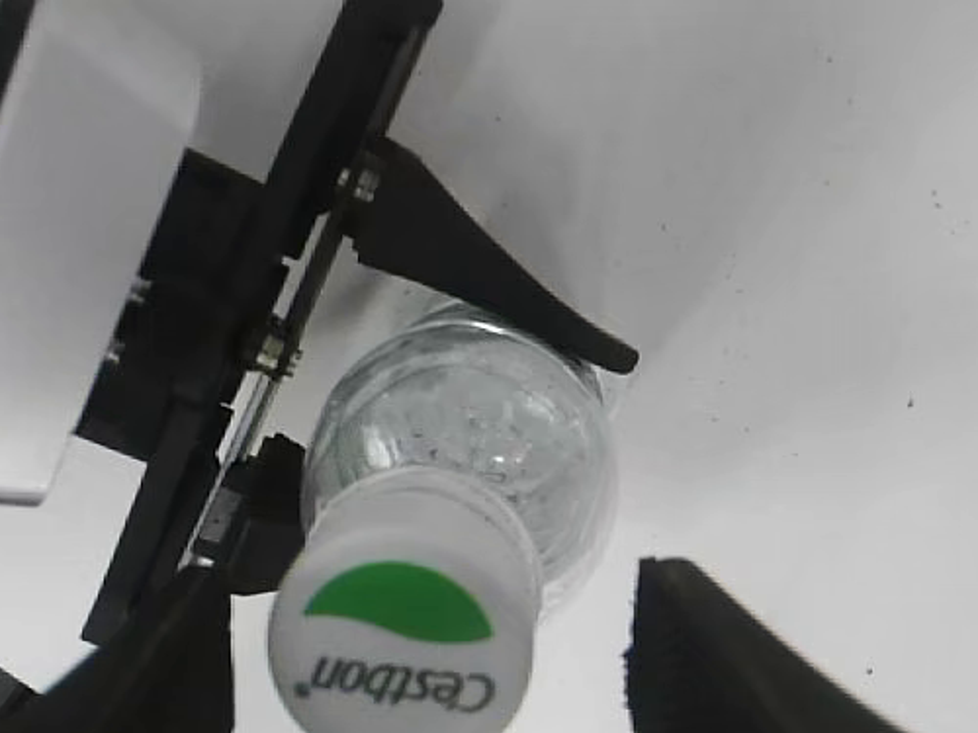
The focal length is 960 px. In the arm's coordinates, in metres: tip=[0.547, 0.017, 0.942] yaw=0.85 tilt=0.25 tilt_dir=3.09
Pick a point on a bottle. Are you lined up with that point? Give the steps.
Bottle: pixel (489, 419)
Spot straight below the gripper: (433, 633)
Error right in the image ≈ 0.003 m
Error up in the image ≈ 0.017 m
Image right, in the arm's axes = (cos(yaw), sin(yaw)) = (cos(0.85), sin(0.85)) = (0.660, 0.751)
Image up, in the arm's axes = (-sin(yaw), cos(yaw)) = (-0.751, 0.660)
Move = error right × image right + error up × image up = 0.003 × (0.660, 0.751) + 0.017 × (-0.751, 0.660) = (-0.011, 0.013) m
Goal = tip + move = (0.547, 0.017) + (-0.011, 0.013) = (0.536, 0.030) m
Length of the move = √((-0.011)² + 0.013²) = 0.017 m
Lined up (within 0.02 m)? 0.017 < 0.02, so yes
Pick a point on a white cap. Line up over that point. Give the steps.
White cap: pixel (401, 646)
Spot straight below the gripper: (433, 633)
Error right in the image ≈ -0.002 m
Error up in the image ≈ 0.005 m
Image right, in the arm's axes = (cos(yaw), sin(yaw)) = (cos(0.85), sin(0.85)) = (0.660, 0.751)
Image up, in the arm's axes = (-sin(yaw), cos(yaw)) = (-0.751, 0.660)
Move = error right × image right + error up × image up = -0.002 × (0.660, 0.751) + 0.005 × (-0.751, 0.660) = (-0.005, 0.002) m
Goal = tip + move = (0.547, 0.017) + (-0.005, 0.002) = (0.542, 0.019) m
Length of the move = √((-0.005)² + 0.002²) = 0.005 m
Lined up before the move (within 0.02 m)? 0.005 < 0.02, so yes
